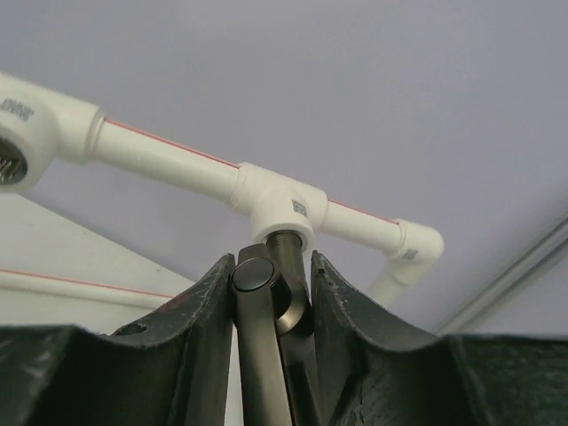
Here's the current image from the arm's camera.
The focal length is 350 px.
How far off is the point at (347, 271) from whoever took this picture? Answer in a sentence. The camera is 61.0 centimetres from the point at (347, 271).
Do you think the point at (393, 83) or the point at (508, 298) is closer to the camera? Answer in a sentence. The point at (393, 83) sits closer.
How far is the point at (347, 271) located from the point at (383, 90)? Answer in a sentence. I'd say 30.5 centimetres.
